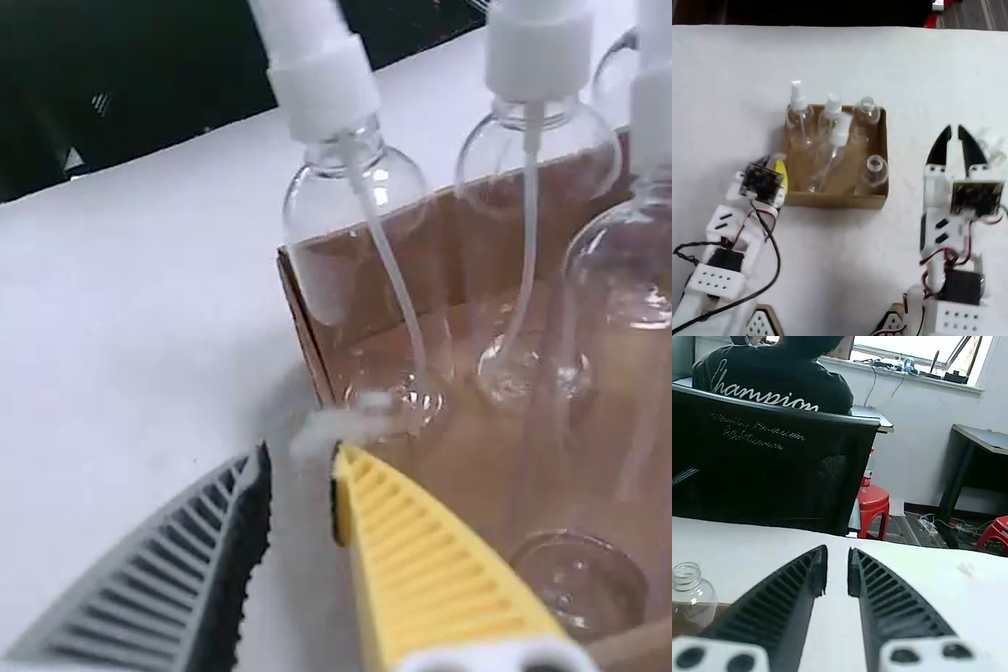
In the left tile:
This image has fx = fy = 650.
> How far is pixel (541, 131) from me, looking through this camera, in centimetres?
15.6 centimetres
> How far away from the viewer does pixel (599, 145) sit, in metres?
0.168 metres
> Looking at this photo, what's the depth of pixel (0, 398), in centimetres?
27.3 centimetres
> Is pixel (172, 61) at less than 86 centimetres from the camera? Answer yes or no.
Yes
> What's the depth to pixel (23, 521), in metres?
0.224 metres
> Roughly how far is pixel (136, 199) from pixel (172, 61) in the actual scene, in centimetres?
25.4 centimetres
